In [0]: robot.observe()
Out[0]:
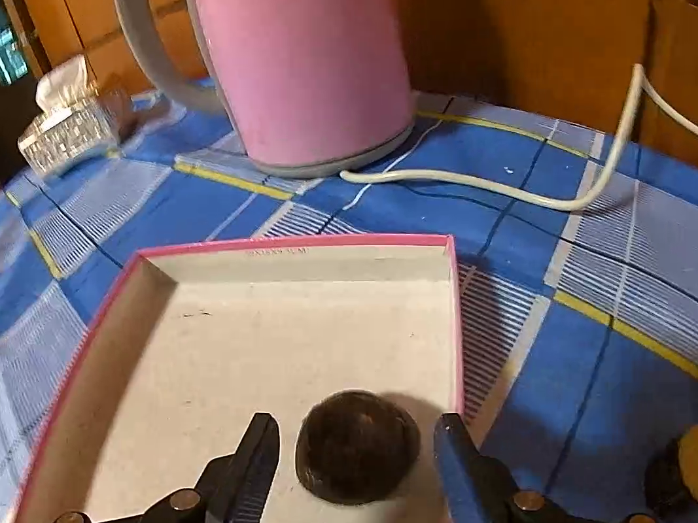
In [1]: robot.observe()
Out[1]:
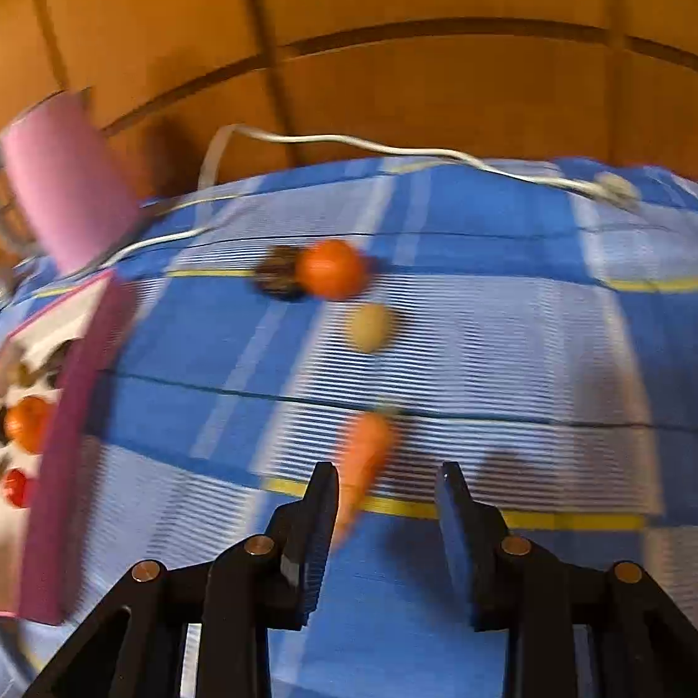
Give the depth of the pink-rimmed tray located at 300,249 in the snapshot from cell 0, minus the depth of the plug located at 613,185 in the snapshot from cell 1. -56 mm
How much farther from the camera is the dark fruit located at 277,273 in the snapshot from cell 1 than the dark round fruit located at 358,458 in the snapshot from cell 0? 108 mm
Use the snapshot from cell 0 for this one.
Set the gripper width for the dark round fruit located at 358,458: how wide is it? ~42 mm
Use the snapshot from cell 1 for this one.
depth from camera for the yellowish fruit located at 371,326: ~195 mm
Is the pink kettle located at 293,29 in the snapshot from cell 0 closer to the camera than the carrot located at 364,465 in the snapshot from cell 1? no
